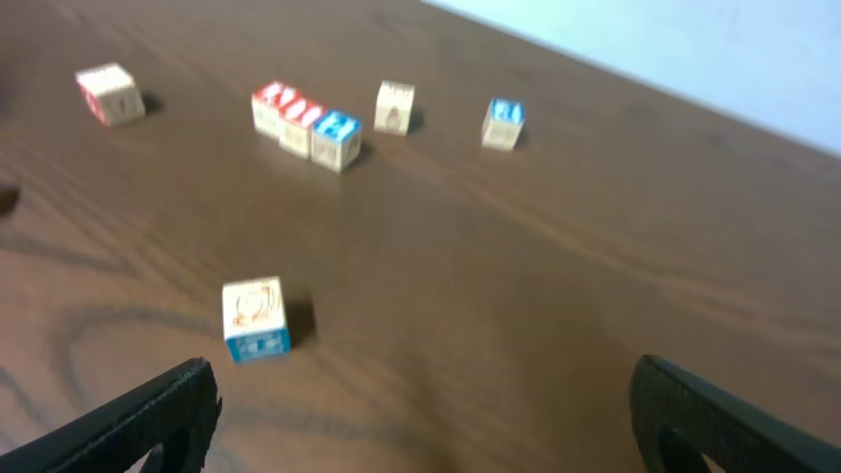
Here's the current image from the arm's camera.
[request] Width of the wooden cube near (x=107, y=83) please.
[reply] 1.4 in
